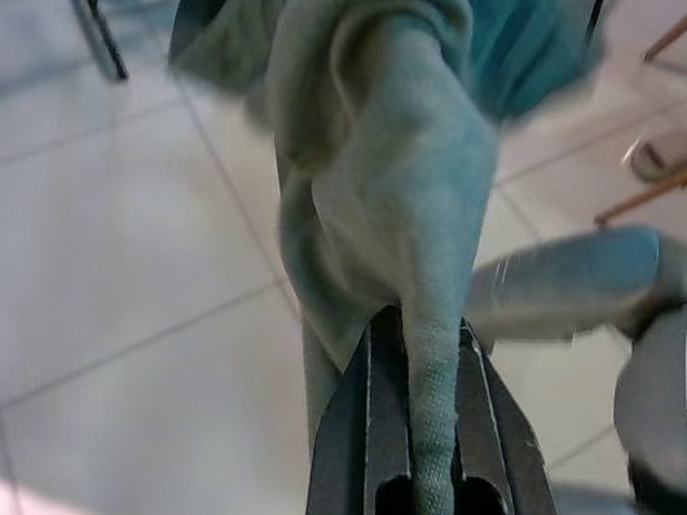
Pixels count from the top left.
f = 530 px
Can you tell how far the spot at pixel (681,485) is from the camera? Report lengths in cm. 31.0
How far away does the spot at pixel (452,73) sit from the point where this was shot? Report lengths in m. 0.093
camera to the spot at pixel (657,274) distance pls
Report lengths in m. 0.387
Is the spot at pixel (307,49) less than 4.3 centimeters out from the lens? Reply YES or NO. NO
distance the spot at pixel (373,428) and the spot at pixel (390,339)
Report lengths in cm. 1.5
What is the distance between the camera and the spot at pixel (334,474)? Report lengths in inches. 2.7
